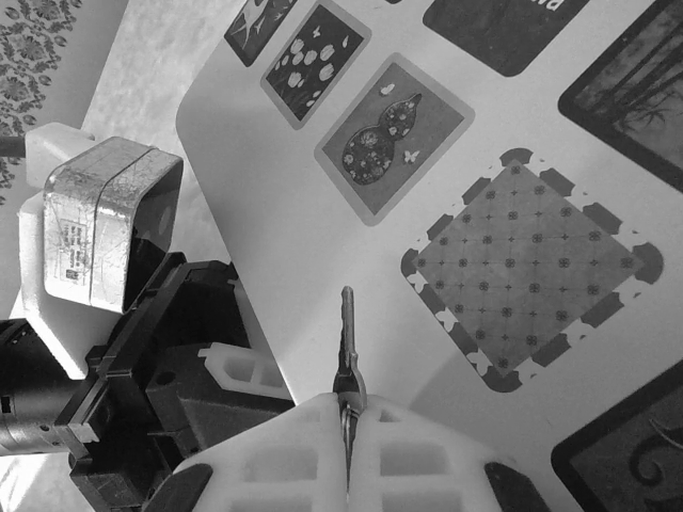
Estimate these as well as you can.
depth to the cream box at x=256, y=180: 5.8 in.
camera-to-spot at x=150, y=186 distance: 4.6 in.
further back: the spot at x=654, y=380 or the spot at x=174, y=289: The spot at x=174, y=289.
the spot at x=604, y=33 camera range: 3.4 in.
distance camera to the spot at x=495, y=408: 3.2 in.
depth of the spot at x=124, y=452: 5.3 in.
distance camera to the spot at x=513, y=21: 3.9 in.
